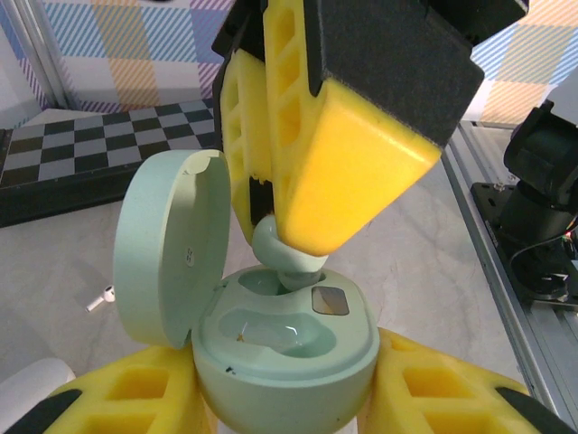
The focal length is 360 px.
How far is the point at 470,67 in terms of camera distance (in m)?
0.093

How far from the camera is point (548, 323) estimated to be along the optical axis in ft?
1.083

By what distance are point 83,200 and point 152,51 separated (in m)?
0.352

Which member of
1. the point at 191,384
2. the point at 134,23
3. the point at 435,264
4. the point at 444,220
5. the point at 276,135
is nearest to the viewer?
the point at 191,384

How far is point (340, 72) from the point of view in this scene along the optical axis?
0.234ft

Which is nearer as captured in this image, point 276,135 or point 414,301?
point 276,135

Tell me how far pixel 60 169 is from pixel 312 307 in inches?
18.19

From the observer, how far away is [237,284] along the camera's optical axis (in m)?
0.091

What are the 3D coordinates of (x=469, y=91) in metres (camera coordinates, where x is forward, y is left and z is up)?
(0.091, -0.048, 0.033)

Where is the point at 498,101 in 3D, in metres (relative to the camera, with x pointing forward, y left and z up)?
(0.621, -0.379, 0.206)

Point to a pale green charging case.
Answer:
(288, 357)

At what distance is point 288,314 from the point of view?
0.257ft

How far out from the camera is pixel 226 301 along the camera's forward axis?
8.2cm

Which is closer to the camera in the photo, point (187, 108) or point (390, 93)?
point (390, 93)

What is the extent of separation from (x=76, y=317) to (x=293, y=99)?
0.334m

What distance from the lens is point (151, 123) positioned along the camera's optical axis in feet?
1.745

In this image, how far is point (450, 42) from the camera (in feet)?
0.295

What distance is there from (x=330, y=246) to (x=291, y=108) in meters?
0.035
